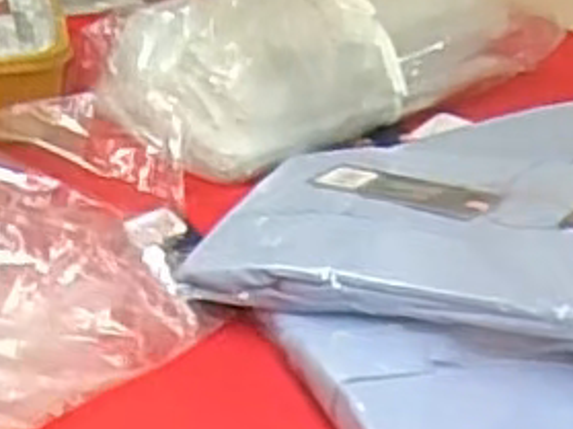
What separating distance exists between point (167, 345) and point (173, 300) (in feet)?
0.109

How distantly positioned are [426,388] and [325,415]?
53 millimetres

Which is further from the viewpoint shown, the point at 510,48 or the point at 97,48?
the point at 510,48

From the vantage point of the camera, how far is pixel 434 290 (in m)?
0.619

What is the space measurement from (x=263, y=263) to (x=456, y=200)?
0.442ft

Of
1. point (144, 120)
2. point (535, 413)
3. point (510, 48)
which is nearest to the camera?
point (535, 413)

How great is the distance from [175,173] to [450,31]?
12.39 inches

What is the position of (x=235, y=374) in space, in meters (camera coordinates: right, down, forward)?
(-0.027, 0.085, 0.620)

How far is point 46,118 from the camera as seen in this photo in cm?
77.9

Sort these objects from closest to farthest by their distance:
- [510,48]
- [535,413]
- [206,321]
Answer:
1. [535,413]
2. [206,321]
3. [510,48]

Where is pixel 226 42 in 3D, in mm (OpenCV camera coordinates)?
(-44, -129, 863)

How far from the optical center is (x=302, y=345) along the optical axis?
0.634 metres

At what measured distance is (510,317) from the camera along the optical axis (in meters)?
0.599

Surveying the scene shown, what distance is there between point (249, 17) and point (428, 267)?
0.965ft

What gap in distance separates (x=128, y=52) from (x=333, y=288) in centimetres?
33.7

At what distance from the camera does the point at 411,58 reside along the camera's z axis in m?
0.892

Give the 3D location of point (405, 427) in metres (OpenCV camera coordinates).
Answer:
(0.057, 0.102, 0.556)

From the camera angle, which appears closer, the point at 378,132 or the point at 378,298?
the point at 378,298

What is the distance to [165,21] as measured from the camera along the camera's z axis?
2.914 feet

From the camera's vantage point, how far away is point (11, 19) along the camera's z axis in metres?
0.887

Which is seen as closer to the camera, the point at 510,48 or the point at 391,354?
the point at 391,354

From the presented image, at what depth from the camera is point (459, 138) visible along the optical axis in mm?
860

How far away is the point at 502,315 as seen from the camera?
60.0 cm
